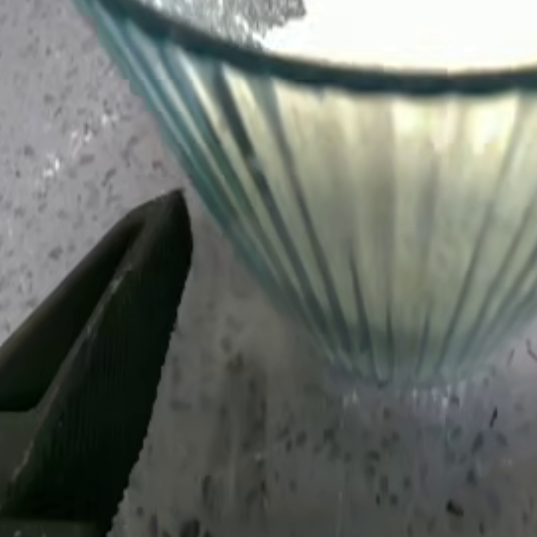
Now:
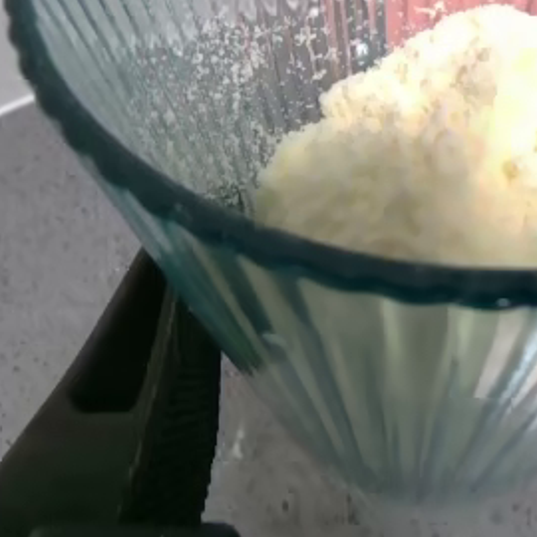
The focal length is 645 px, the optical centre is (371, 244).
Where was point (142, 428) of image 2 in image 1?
on the gripper
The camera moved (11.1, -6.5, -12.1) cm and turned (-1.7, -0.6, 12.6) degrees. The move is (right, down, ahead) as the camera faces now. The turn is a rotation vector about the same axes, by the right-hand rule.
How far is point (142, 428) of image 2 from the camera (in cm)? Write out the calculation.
In image 1: it moves with the camera, so can't triangulate
Depth ≈ 7.5 cm
